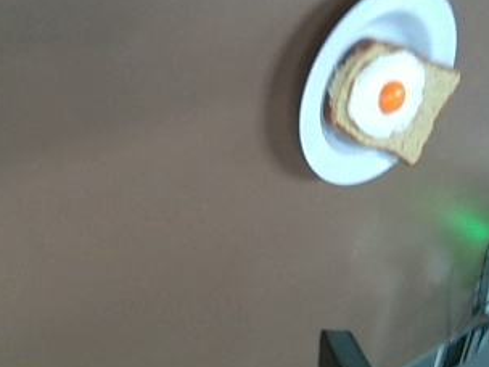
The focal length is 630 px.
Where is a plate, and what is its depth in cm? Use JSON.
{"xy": [407, 12], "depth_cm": 61.7}
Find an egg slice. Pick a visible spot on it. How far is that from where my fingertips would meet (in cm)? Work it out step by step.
Where the fingertips would meet: at (136, 363), depth ~ 16.4 cm
Egg slice: at (386, 95), depth ~ 63.1 cm
Forward = object depth - fingertip depth = 63.1 - 16.4 = 46.7 cm
Right of the fingertips ~ 22.4 cm
Down from the fingertips ~ -9.5 cm
Distance = sqrt(forward**2 + right**2 + down**2) = sqrt(46.7**2 + 22.4**2 + (-9.5)**2) = 52.7 cm
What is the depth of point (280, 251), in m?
0.71
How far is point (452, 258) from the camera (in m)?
0.95
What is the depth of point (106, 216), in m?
0.56
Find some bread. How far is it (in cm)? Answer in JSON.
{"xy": [404, 144], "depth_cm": 67.1}
